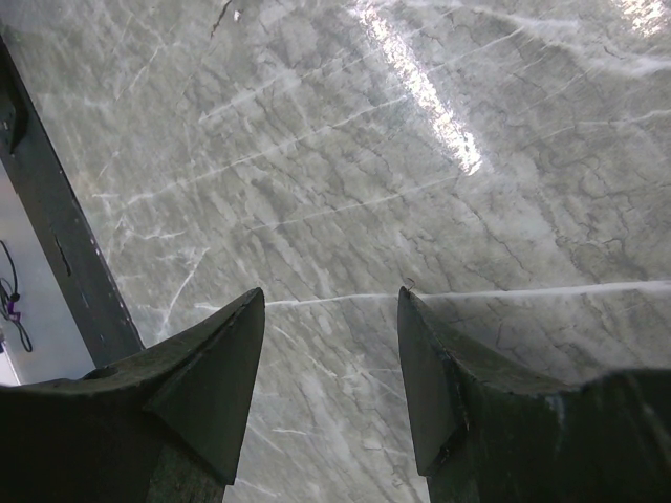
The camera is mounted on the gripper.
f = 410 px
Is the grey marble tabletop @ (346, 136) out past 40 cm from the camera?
no
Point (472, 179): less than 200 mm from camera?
yes
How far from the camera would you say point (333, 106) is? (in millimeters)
About 168 mm from the camera.
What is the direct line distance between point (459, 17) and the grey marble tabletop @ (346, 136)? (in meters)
I'd say 0.059 m.
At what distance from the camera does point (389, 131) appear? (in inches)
Estimated at 6.1 in.
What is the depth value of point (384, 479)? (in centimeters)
Roughly 19.8 cm.
